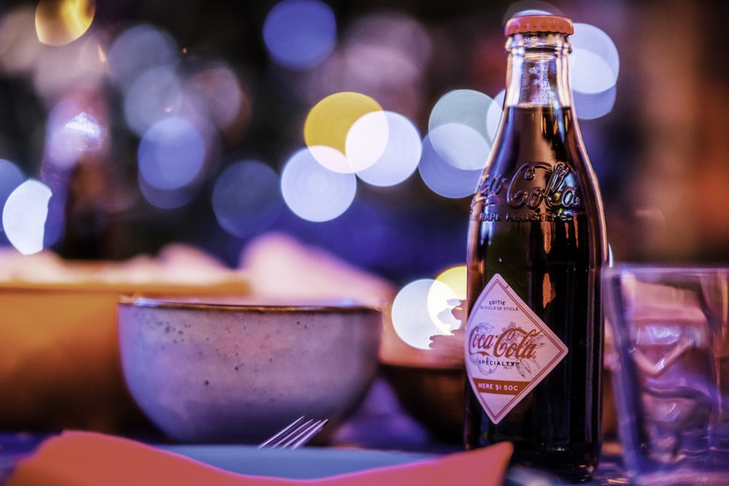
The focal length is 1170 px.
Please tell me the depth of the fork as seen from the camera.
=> 0.50 meters
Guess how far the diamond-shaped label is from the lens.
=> 0.52 meters
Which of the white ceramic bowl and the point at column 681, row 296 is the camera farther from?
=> The white ceramic bowl
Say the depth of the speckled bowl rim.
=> 0.53 meters
